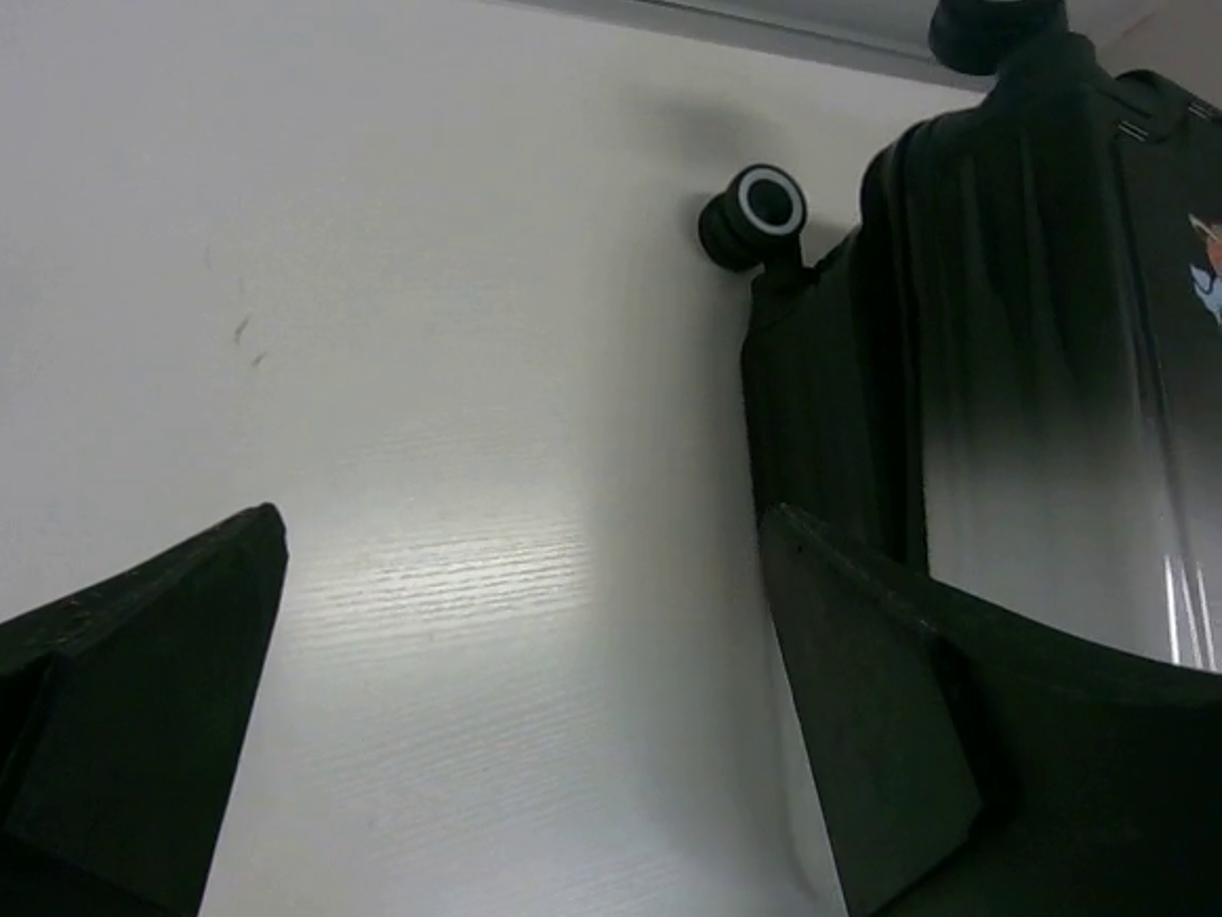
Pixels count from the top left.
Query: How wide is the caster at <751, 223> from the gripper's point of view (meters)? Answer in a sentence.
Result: The span of the caster at <751, 223> from edge to edge is 0.066 meters.
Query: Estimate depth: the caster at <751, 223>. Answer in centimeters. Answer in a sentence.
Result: The range from the camera to the caster at <751, 223> is 50.5 centimeters.
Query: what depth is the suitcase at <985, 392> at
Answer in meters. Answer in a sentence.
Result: The suitcase at <985, 392> has a depth from the camera of 0.368 meters.
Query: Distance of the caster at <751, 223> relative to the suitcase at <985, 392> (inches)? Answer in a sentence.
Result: Taking depth into account, the suitcase at <985, 392> and the caster at <751, 223> are 7.4 inches apart.
